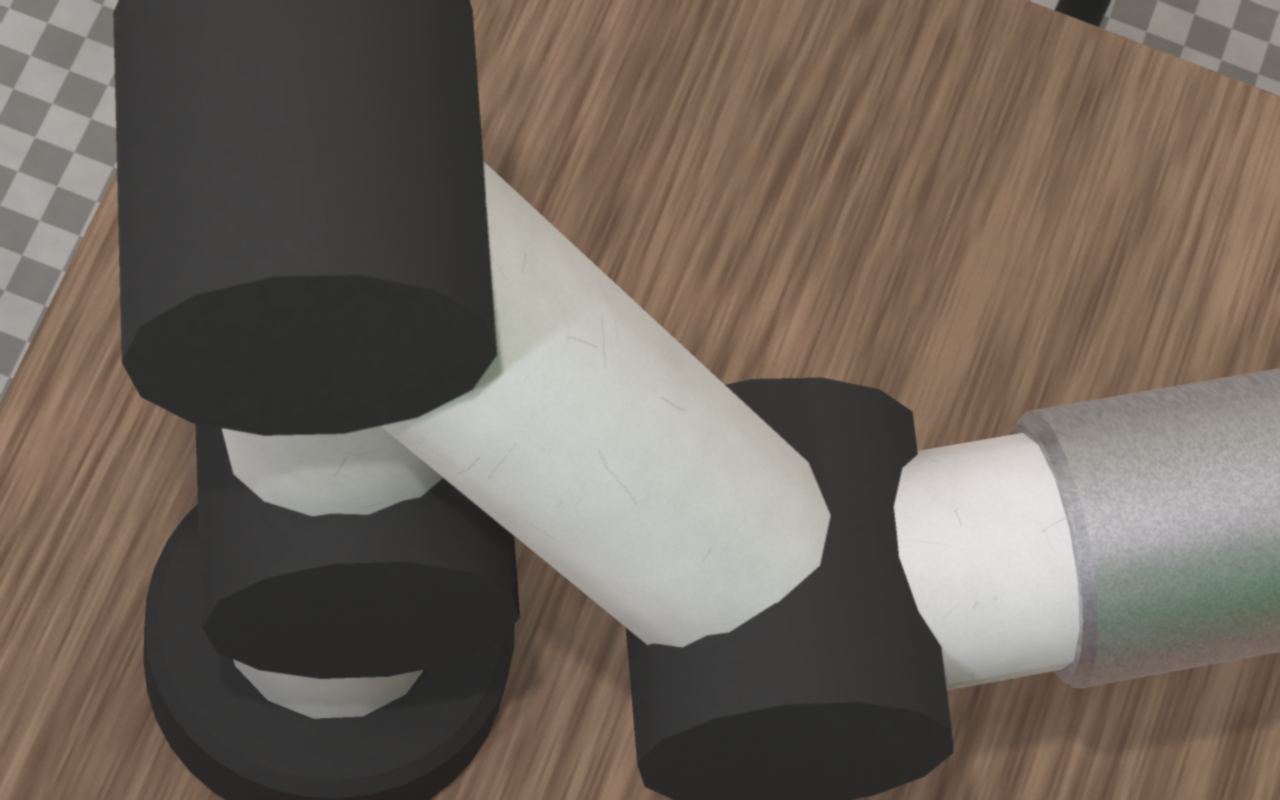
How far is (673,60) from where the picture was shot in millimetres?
1182

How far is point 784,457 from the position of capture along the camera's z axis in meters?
0.903

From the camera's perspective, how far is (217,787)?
104.8 cm

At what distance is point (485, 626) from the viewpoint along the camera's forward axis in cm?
94.5

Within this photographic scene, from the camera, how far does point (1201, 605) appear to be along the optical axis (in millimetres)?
927

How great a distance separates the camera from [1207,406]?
94.0 cm

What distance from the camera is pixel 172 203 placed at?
77.6cm

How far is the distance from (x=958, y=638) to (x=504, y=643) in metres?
0.175

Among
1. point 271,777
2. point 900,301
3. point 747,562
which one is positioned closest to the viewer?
point 747,562

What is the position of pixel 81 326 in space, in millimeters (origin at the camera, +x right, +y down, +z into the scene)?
(-169, -22, 1115)

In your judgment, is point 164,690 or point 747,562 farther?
point 164,690

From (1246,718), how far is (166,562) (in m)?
0.327

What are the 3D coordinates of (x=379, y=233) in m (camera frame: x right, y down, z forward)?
(-0.054, -0.035, 0.767)

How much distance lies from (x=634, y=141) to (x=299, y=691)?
238mm

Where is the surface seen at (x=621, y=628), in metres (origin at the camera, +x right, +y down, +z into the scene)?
(-0.005, 0.068, 1.096)

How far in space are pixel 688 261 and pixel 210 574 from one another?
272mm

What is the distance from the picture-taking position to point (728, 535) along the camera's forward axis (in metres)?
0.883

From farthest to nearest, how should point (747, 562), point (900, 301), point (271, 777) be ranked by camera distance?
point (900, 301) > point (271, 777) > point (747, 562)

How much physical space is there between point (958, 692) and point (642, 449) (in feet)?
0.893

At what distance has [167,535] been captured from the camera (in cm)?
109.0

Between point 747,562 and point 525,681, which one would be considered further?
point 525,681

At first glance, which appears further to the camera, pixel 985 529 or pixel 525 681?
pixel 525 681

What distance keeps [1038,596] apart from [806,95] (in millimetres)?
302
